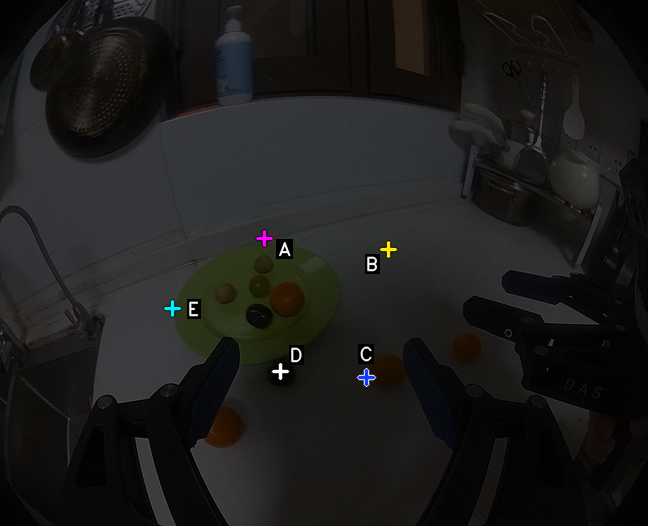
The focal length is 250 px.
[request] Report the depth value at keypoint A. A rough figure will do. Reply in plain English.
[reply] 438 mm, roughly.
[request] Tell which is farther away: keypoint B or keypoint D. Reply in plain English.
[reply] I'd go with keypoint B.
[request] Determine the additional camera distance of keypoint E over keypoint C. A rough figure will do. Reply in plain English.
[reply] The gap is 78 mm.
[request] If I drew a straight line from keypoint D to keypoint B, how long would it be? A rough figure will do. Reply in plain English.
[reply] I'd say 281 mm.
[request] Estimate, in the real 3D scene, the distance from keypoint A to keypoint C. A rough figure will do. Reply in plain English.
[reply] They're about 305 mm apart.
